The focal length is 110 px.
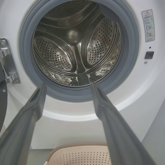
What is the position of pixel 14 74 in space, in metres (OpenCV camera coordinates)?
(-0.211, -0.025, 0.333)

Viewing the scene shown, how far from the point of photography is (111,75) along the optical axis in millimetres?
419

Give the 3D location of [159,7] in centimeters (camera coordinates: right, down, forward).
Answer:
(18.7, -18.2, 27.9)

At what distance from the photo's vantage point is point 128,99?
0.431m

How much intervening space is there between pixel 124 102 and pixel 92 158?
28.4 centimetres

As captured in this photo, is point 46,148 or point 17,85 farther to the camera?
point 46,148

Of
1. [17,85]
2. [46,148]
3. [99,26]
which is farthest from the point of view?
[99,26]

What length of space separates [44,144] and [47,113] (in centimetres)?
20.8

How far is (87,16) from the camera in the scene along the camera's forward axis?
60.3cm

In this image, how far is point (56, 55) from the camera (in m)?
0.716

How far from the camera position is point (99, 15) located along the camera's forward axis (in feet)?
1.992

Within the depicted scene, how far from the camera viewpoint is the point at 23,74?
0.346m

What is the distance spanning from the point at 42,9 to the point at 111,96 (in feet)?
1.141

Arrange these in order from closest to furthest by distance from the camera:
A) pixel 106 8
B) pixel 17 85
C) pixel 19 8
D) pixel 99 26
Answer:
pixel 19 8
pixel 106 8
pixel 17 85
pixel 99 26

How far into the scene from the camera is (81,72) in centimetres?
79.0

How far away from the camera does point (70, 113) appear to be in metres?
0.452

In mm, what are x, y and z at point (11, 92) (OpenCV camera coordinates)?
(-237, 35, 356)

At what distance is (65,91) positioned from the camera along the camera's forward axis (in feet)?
1.394

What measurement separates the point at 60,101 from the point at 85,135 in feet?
0.703

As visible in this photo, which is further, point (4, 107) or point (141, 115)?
point (141, 115)

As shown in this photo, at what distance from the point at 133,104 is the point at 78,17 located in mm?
506

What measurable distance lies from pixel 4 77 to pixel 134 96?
42.1cm

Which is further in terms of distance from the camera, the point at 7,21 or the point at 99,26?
the point at 99,26
